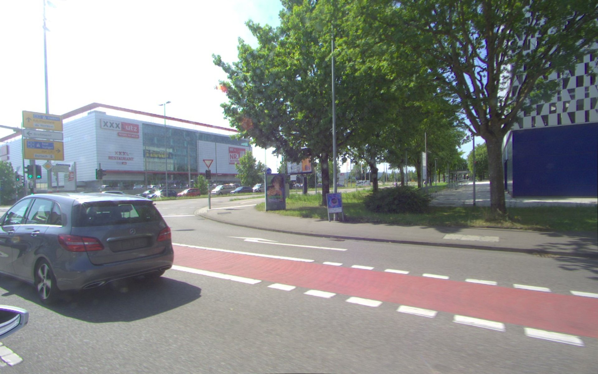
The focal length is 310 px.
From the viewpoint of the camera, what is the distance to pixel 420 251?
824cm

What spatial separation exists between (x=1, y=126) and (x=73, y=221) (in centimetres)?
2000

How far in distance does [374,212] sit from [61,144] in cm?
2011

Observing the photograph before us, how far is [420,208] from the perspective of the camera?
15641mm

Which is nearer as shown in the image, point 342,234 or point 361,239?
point 361,239

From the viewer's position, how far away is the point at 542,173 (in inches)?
854

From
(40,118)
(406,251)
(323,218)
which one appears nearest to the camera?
(406,251)

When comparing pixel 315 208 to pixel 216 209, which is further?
pixel 216 209

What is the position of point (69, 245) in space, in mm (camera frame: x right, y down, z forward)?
(-3021, 671, 4019)

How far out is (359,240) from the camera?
1024 cm

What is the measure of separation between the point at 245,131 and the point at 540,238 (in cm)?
1713

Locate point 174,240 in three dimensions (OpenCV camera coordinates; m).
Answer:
(-2.08, 0.77, 5.11)

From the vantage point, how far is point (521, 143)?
22275 mm

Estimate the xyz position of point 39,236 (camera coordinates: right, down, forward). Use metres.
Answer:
(-3.74, 0.60, 4.40)

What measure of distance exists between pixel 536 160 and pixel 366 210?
1384 centimetres

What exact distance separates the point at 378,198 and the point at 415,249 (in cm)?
833

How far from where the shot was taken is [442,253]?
792cm

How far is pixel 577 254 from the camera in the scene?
7.36 metres

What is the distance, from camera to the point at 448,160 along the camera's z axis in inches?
2104

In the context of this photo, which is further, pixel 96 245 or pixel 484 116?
pixel 484 116

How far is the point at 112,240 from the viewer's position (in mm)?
4271

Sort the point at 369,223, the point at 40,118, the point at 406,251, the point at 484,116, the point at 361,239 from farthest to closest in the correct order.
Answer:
the point at 40,118 > the point at 369,223 > the point at 484,116 > the point at 361,239 > the point at 406,251

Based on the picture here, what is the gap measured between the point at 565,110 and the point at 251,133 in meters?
25.9
